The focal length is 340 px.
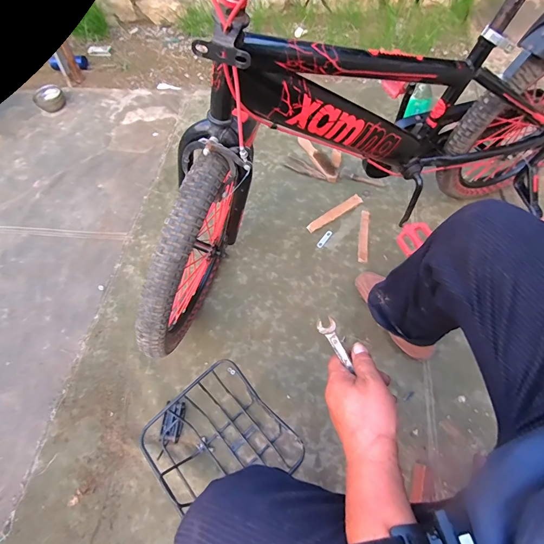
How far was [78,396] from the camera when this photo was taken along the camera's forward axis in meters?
0.838

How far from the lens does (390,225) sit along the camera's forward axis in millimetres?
1005

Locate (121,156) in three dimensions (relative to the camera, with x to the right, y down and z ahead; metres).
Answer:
(-0.572, -0.440, 1.282)

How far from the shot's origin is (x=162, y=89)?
1.459 metres

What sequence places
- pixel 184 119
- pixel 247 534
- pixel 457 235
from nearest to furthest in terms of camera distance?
pixel 247 534 < pixel 457 235 < pixel 184 119

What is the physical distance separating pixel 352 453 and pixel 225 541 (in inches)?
5.45

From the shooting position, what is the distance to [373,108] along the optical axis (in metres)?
1.282

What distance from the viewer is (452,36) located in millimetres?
1469

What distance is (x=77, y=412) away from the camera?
819 millimetres

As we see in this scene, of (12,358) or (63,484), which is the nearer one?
(63,484)

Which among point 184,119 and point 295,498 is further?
point 184,119

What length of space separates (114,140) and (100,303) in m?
0.716

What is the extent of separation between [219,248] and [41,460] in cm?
63.2

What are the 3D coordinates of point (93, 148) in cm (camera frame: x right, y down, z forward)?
(-69.6, -48.0, 131.4)

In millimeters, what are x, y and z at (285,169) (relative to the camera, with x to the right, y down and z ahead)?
(46, -354, 1162)

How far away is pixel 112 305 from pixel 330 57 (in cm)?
83.1

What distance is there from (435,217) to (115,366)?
38.68 inches

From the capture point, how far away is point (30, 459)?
774mm

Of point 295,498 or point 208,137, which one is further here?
point 208,137

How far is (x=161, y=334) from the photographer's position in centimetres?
56.7

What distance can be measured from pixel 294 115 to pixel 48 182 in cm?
110.9

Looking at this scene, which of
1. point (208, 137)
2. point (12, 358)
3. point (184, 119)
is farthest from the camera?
point (184, 119)

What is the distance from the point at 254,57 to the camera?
0.437 meters
